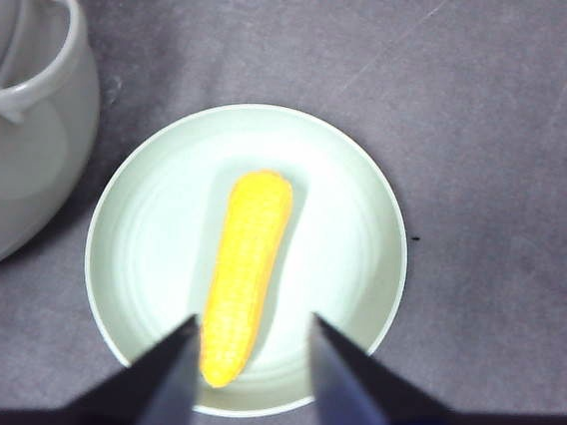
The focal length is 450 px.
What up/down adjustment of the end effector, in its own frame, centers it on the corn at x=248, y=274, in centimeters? Down: 4.1 centimeters.
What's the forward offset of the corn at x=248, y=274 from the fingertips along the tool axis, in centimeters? ~11.9 centimeters.
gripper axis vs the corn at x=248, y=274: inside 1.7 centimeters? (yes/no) No.
